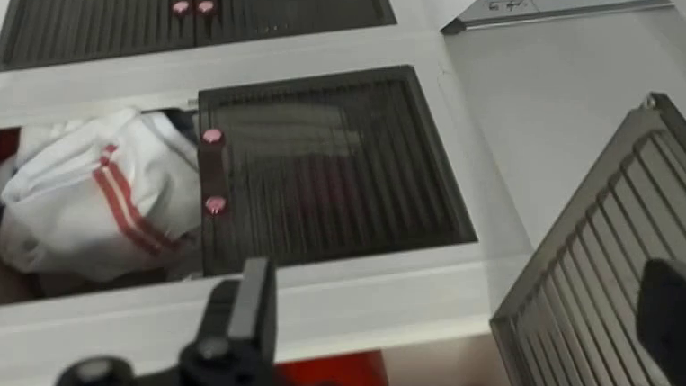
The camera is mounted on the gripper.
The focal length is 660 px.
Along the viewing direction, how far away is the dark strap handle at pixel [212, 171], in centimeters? 55.6 cm
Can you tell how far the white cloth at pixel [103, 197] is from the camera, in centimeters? 59.8 cm
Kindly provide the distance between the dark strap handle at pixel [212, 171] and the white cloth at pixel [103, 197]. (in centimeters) 11.8 cm
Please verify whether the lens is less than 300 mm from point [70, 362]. nope
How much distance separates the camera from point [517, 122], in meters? 1.056 m
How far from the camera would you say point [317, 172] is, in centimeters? 55.1 cm
